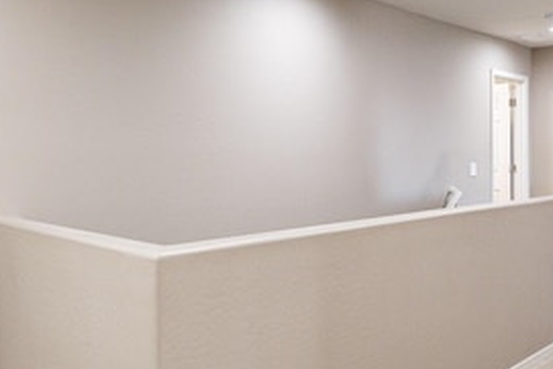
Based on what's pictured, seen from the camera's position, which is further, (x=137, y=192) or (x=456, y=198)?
(x=456, y=198)

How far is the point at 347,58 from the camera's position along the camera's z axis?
442 cm

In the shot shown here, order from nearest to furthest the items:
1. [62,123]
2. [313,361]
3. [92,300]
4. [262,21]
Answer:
1. [92,300]
2. [313,361]
3. [62,123]
4. [262,21]

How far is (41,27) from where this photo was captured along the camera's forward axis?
256 cm

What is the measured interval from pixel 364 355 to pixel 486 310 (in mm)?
1103

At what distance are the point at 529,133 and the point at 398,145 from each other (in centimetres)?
269

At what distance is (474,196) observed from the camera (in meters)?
5.91

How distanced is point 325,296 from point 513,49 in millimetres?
5204

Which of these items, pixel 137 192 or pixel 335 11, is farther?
pixel 335 11

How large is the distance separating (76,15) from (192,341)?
172 cm

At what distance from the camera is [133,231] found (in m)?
2.99

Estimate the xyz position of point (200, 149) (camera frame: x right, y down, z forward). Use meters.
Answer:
(-0.44, -0.20, 3.34)

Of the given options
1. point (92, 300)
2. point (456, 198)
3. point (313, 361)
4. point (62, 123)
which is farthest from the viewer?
point (456, 198)

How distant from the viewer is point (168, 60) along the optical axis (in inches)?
124

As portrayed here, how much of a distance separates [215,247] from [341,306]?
70 cm

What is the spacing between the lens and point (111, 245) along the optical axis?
1795 millimetres

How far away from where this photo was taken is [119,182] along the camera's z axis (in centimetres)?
290

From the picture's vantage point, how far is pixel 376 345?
2.50 metres

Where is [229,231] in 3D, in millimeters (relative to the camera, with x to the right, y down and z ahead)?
(-295, 271, 3545)

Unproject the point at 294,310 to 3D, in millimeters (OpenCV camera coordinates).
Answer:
(46, 424, 2097)

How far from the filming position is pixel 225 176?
350cm

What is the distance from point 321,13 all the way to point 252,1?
709mm

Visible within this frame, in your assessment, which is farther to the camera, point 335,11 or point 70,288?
point 335,11
